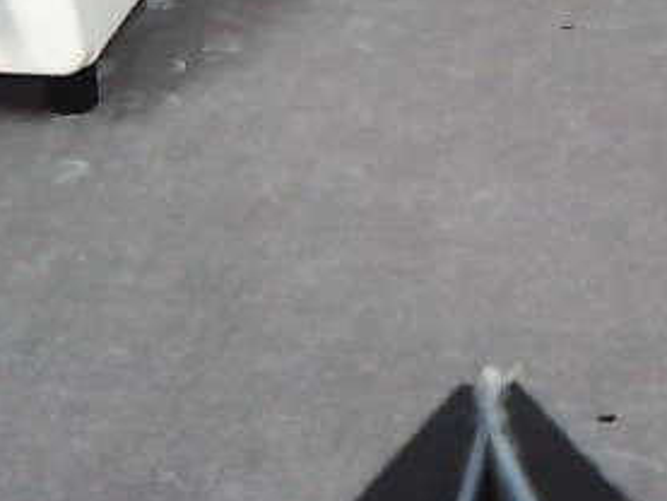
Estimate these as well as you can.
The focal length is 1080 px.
proximity winner the surface at (249, 234) vs the surface at (605, 22):
the surface at (249, 234)
the surface at (213, 68) distance to camera:
46 centimetres
the surface at (107, 133) z distance from camera:
42 centimetres
the surface at (133, 273) z distance from camera:
35 centimetres
